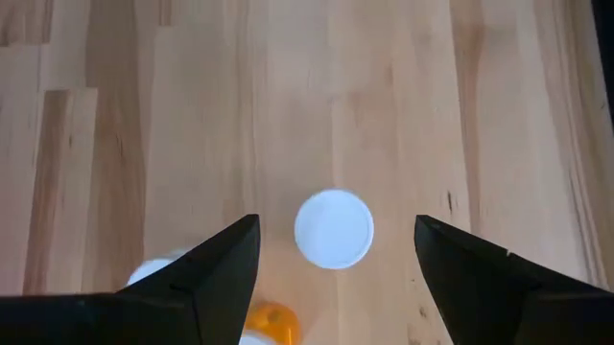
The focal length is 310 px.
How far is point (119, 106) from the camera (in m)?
0.231
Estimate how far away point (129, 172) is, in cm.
22.3
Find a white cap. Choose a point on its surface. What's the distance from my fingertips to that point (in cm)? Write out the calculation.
Where the fingertips would meet: at (342, 226), depth ≈ 10.9 cm
White cap: at (333, 224), depth ≈ 13.6 cm
Ahead = object depth - fingertip depth = 13.6 - 10.9 = 2.7 cm
Right of the fingertips ≈ -0.1 cm
Down from the fingertips ≈ 0.4 cm
Distance = sqrt(ahead^2 + right^2 + down^2) = sqrt(2.7^2 + (-0.1)^2 + 0.4^2) = 2.7 cm
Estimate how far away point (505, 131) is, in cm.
20.3
